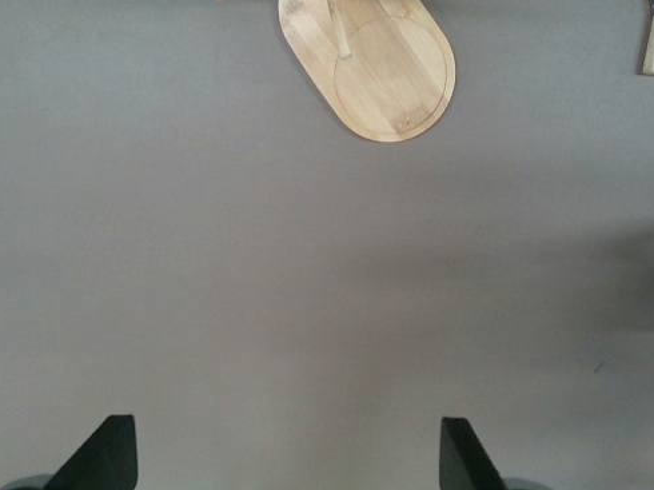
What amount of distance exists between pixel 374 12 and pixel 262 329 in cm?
37.9

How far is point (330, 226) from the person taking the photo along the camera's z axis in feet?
1.975

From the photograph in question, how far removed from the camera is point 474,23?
54.9 centimetres

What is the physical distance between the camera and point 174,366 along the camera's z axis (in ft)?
2.116

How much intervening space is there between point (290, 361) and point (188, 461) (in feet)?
0.662

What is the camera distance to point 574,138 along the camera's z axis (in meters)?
0.580

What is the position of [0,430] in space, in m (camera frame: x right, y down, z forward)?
(-0.429, 0.244, 0.666)

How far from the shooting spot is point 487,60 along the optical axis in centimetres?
55.9

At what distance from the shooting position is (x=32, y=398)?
0.654 metres

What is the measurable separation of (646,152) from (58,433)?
2.628ft

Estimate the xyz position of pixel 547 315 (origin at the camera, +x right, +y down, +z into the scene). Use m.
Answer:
(0.271, 0.087, 0.634)

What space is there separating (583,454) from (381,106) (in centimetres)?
53.0

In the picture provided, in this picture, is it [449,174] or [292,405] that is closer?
[449,174]

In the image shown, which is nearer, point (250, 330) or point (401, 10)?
point (401, 10)

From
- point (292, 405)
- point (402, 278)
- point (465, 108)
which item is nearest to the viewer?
point (465, 108)

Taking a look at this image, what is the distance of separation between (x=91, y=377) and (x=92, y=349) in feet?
0.130

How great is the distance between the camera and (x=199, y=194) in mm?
591

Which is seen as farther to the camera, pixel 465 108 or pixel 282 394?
pixel 282 394

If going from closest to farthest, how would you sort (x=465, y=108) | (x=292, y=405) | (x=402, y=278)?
(x=465, y=108), (x=402, y=278), (x=292, y=405)

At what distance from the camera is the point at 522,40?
1.818ft

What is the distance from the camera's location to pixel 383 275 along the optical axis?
2.028 ft

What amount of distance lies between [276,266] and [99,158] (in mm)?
235

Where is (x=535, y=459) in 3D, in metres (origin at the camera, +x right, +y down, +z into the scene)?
(0.279, 0.287, 0.686)
